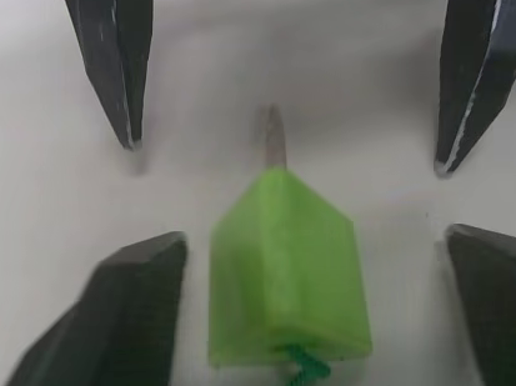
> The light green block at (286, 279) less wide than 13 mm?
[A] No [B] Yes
A
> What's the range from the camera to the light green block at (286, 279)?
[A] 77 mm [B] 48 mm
A
